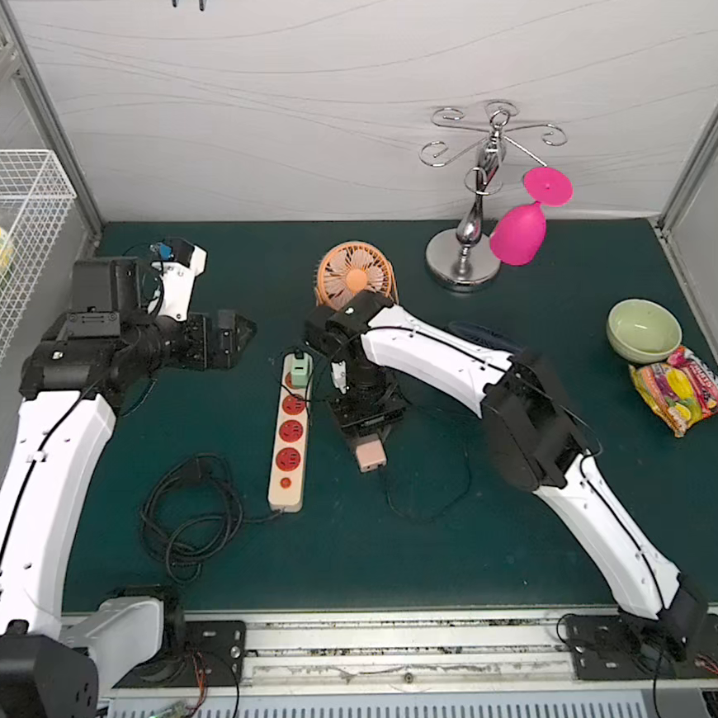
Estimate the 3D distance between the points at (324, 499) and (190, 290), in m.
0.392
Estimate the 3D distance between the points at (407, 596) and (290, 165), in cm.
75.9
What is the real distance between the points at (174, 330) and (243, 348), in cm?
8.6
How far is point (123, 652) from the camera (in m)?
0.563
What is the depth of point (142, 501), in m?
0.863
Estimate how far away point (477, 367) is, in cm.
63.6
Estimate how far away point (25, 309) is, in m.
0.698
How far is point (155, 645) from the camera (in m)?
0.628
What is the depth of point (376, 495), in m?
0.883
